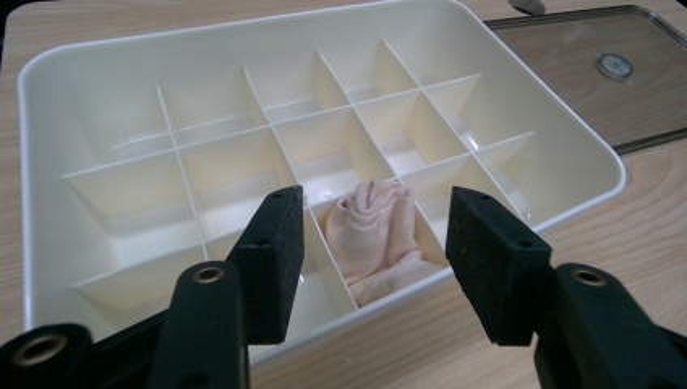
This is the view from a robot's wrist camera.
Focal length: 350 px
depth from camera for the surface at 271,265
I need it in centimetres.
around 7.5 cm
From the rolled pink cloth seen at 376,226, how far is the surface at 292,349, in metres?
around 0.079 m
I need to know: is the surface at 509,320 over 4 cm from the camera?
yes
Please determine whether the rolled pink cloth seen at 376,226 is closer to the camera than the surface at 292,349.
no
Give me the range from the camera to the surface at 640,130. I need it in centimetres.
around 33.9 cm
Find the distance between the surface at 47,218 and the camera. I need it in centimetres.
around 16.5 cm
